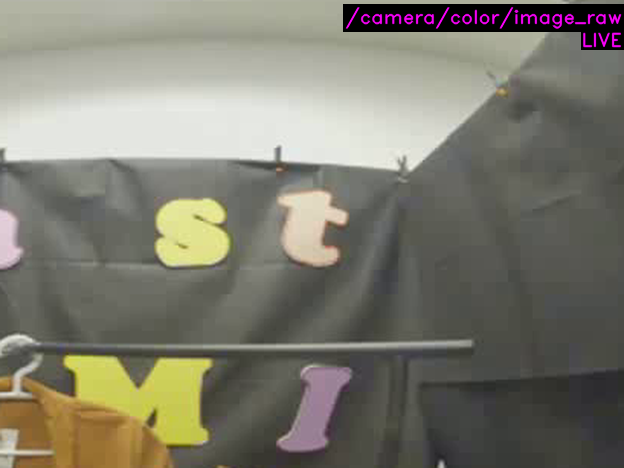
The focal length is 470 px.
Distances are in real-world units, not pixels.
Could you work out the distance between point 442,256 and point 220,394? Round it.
approx. 72 centimetres
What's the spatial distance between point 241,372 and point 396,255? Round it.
approx. 58 centimetres
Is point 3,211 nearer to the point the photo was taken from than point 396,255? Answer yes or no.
yes
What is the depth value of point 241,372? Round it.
approx. 111 centimetres
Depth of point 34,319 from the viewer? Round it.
approx. 99 centimetres
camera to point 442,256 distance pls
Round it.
approx. 118 centimetres
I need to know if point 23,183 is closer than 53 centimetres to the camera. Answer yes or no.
no
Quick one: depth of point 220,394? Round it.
approx. 107 centimetres
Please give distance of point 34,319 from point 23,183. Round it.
approx. 45 centimetres
